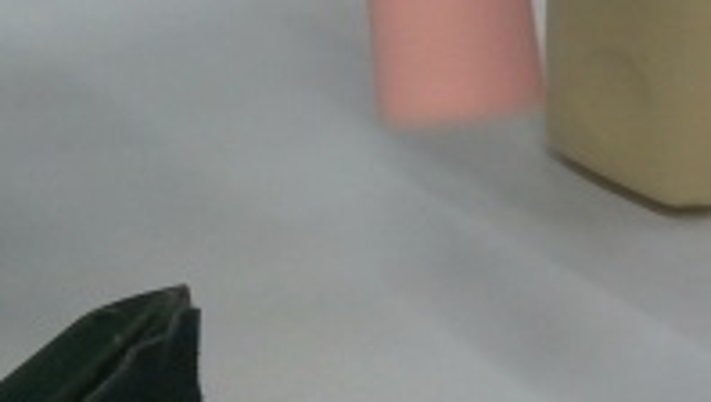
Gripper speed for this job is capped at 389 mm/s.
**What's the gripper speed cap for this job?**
The gripper speed is capped at 389 mm/s.

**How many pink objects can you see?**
just one

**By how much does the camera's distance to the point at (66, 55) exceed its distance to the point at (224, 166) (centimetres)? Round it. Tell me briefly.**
Approximately 11 cm.

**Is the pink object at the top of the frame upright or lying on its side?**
upright

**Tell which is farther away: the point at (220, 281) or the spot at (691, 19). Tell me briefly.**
The point at (220, 281) is deeper.

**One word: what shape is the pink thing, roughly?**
cylindrical

